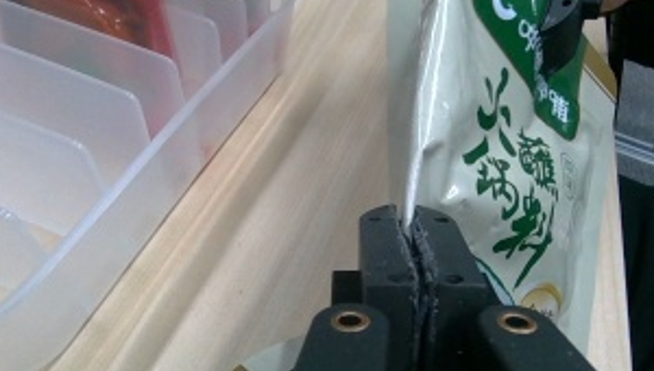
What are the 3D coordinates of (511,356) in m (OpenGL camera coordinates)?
(0.025, -0.023, -0.060)

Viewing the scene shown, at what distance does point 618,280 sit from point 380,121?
5.63 inches

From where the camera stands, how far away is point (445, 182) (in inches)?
5.28

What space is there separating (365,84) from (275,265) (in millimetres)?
136

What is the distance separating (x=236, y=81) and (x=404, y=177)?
0.396 feet

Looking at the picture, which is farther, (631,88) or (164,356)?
(631,88)

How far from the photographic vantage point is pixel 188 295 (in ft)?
0.605

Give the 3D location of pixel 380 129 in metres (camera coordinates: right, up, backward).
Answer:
(0.029, 0.030, -0.259)

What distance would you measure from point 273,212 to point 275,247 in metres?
0.019

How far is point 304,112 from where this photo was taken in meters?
0.262

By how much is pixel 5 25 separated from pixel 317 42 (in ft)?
0.545

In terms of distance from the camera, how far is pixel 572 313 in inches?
7.40

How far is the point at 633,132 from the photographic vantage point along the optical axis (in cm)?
127.5

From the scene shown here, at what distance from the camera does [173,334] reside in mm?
173

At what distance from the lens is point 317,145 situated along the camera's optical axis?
0.807ft

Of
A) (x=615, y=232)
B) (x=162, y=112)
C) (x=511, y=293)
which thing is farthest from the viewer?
(x=615, y=232)

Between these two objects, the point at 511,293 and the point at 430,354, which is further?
the point at 511,293

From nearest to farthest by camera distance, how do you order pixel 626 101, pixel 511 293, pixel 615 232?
pixel 511 293, pixel 615 232, pixel 626 101

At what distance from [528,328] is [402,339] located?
0.021 m

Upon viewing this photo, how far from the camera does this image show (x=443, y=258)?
0.281 ft

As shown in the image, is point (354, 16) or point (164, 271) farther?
point (354, 16)

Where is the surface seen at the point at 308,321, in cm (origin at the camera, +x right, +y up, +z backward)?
(-0.7, -5.3, -18.1)

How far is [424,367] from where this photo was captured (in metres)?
0.080
